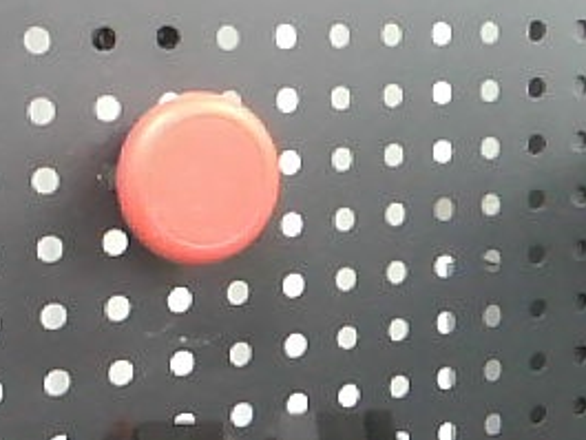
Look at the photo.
Query: I'd like to know the width of the red button at 195,177.
Result: About 39 millimetres.
Query: What is the distance between the camera and the red button at 195,177?
Result: 249 millimetres or so.
